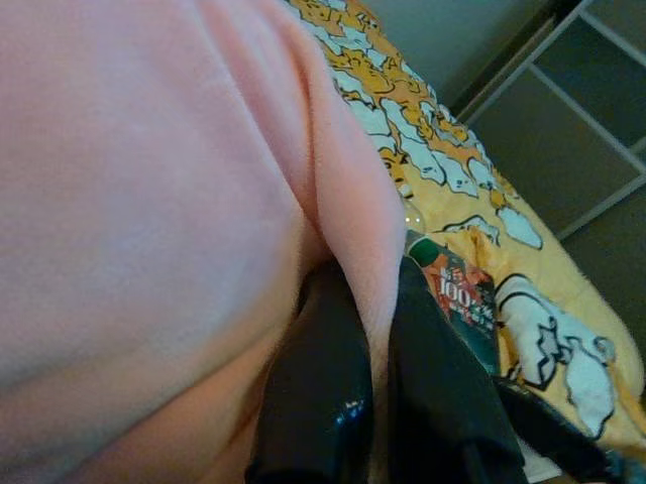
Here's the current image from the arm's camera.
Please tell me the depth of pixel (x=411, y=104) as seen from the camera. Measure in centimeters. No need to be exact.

96 cm

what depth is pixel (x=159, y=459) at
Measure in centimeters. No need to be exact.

6 cm

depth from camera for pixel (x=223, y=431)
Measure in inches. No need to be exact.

3 in

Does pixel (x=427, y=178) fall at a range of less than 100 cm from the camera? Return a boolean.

true

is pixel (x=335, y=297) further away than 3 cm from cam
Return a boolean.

true

